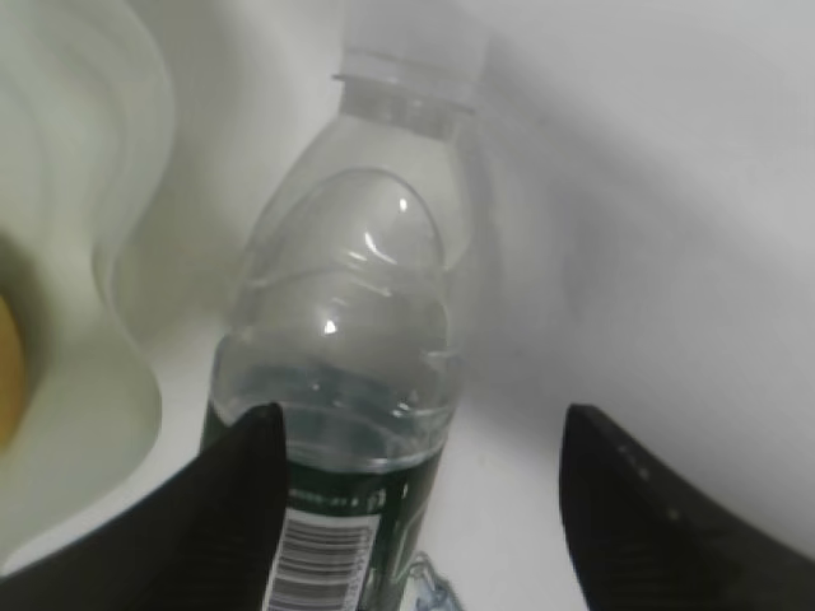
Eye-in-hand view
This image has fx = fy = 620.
Q: Is moving the gripper left a move away from the mango near (8, 369)?
A: Nope
Q: Up or down in the image: which way must the plate near (77, 191) move to reach the mango near (8, 369)?
A: Down
Q: Would you say the claw sits to the left of the plate near (77, 191)?
A: Nope
Q: Quick check: if the gripper pushes 8.5 cm straight ahead, do the fingertips stop short of the mango near (8, 369)?
A: Nope
